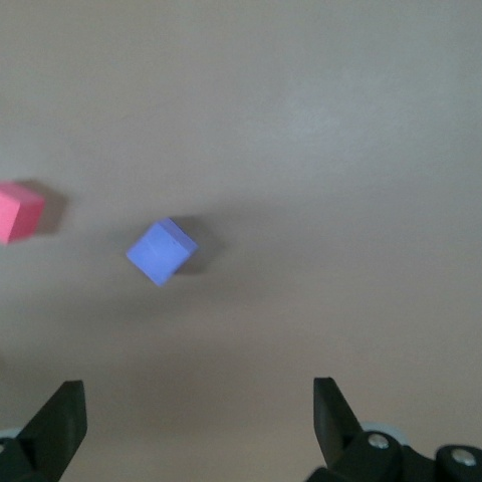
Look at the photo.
the purple cube at [165, 248] breadth: 7.4 centimeters.
the purple cube at [165, 248] camera distance: 47.9 centimeters.
the purple cube at [165, 248] to the pink cube at [6, 211] dist: 21.0 centimeters.
